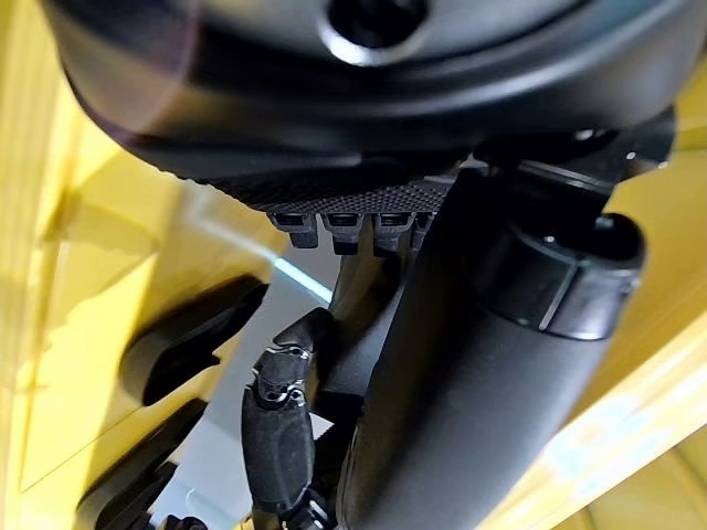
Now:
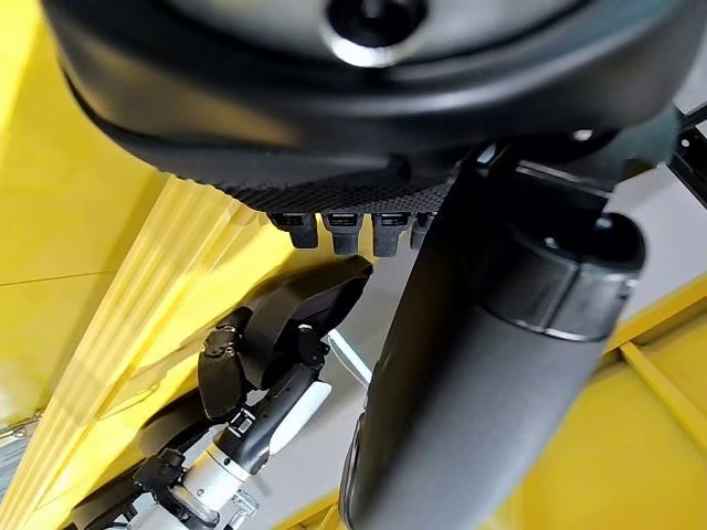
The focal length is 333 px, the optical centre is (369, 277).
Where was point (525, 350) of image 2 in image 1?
on the gripper
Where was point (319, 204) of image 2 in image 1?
on the gripper
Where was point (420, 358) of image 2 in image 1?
on the gripper
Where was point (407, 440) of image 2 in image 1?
on the gripper
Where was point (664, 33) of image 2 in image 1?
on the gripper
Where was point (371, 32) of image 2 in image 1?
on the gripper
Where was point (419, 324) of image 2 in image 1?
on the gripper
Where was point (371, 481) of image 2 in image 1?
on the gripper
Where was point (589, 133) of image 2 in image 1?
on the gripper
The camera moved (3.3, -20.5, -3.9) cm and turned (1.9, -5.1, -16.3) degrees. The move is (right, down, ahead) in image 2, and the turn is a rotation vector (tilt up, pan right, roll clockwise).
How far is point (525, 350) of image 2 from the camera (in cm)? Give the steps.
In image 1: it moves with the camera, so can't triangulate
Depth ≈ 5.4 cm
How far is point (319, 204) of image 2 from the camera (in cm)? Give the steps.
In image 1: it moves with the camera, so can't triangulate
Depth ≈ 8.8 cm
